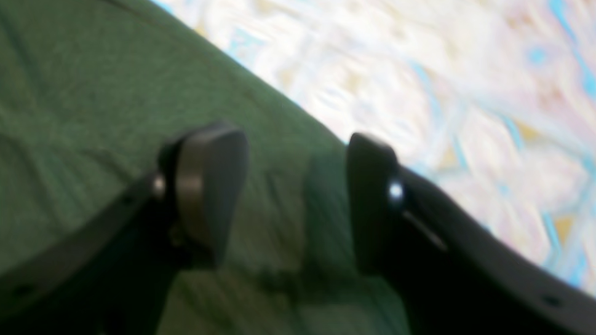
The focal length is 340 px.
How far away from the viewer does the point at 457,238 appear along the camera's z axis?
6.8cm

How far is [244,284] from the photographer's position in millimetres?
212

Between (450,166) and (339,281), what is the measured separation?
0.096 metres

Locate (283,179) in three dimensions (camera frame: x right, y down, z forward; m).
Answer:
(-0.009, 0.008, 0.214)

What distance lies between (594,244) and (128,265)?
0.239 metres

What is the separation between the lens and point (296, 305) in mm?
208

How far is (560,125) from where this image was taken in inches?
7.86

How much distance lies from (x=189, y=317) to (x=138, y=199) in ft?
0.535

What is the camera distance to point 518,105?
0.202m

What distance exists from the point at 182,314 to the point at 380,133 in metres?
0.171

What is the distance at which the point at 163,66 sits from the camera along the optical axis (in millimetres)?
229

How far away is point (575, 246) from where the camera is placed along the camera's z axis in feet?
0.639

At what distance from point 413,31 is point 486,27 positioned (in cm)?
4.2

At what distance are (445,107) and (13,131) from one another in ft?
0.984

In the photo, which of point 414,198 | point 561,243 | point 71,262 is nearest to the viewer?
point 71,262

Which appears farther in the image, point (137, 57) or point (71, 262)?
point (137, 57)

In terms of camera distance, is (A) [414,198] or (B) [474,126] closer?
(A) [414,198]

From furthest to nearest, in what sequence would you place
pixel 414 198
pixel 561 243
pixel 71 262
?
pixel 561 243 → pixel 414 198 → pixel 71 262

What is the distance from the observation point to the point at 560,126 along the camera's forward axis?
200 mm

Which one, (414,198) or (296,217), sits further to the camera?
(296,217)

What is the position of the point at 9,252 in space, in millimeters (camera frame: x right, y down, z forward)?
(-207, 61, 230)

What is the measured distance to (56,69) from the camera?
0.238 m

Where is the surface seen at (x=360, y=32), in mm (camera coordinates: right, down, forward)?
(39, -85, 215)
